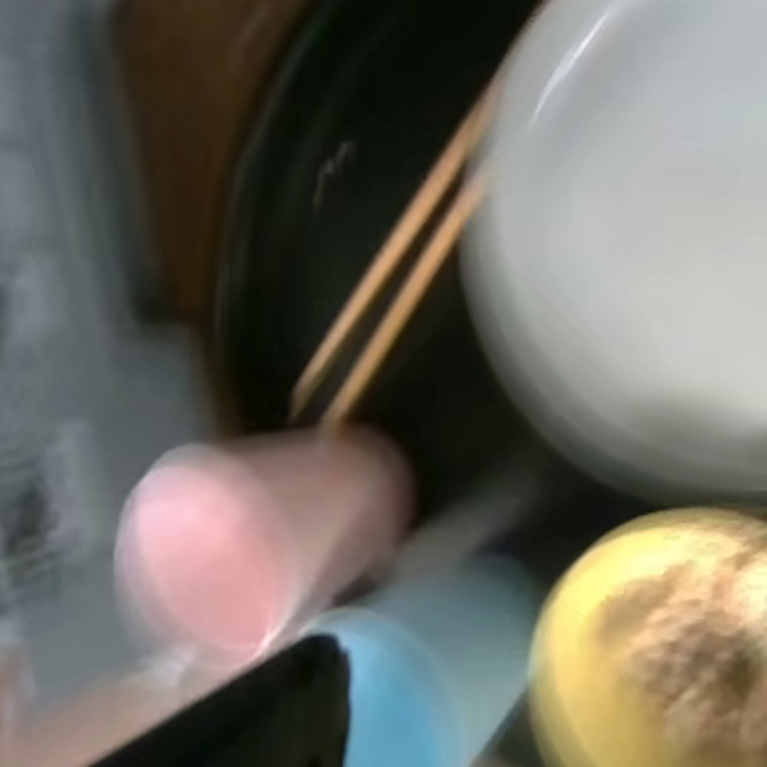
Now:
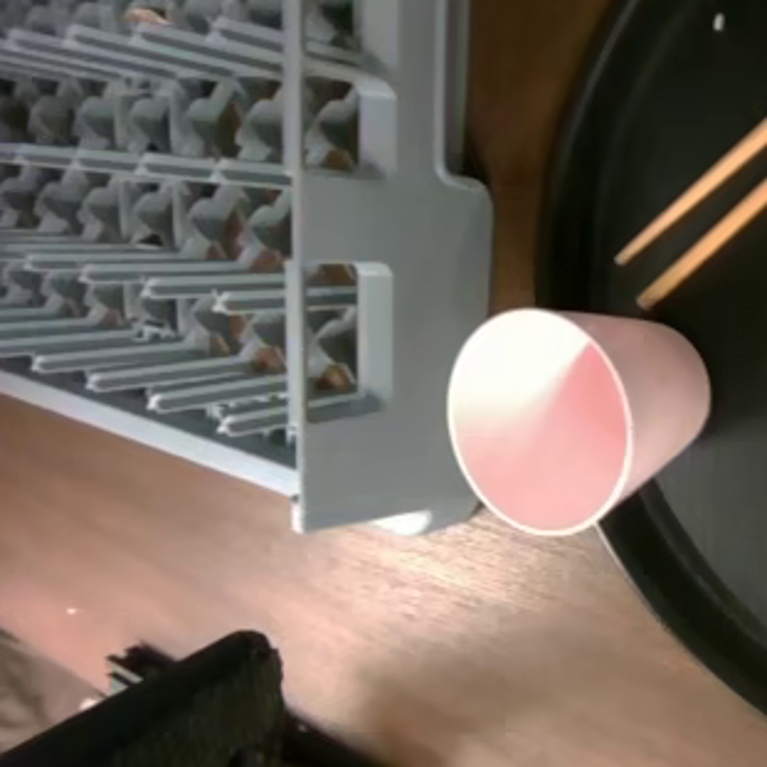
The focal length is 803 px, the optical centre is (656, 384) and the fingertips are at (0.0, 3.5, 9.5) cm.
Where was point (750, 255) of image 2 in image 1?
[408, 358]
